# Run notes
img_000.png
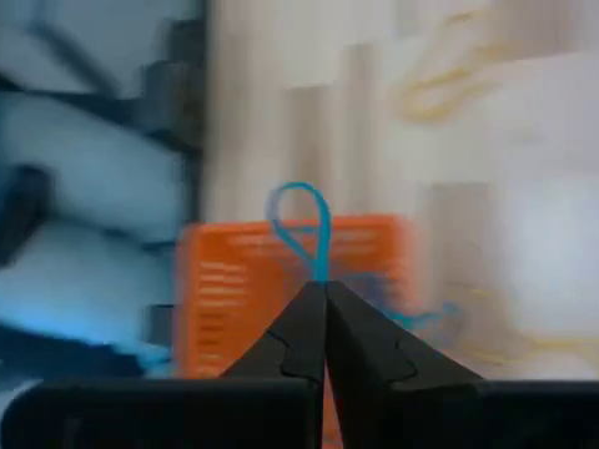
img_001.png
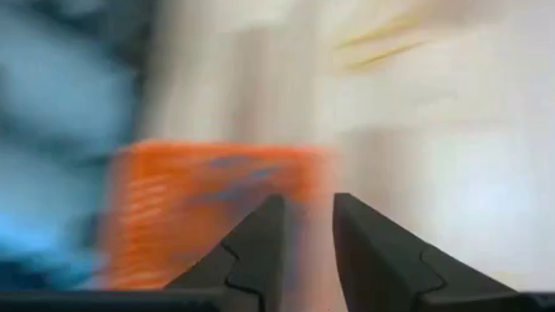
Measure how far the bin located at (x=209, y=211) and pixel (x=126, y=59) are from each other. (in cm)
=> 11.7
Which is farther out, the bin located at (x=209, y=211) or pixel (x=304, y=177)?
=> bin located at (x=209, y=211)
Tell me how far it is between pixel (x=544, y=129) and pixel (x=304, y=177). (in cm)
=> 16.1
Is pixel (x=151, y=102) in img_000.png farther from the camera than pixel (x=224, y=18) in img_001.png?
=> No
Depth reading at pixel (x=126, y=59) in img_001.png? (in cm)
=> 26.8
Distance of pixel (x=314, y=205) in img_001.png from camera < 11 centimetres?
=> No
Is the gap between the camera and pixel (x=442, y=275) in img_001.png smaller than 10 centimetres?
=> Yes
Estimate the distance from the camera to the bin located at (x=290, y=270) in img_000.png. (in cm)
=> 24.8
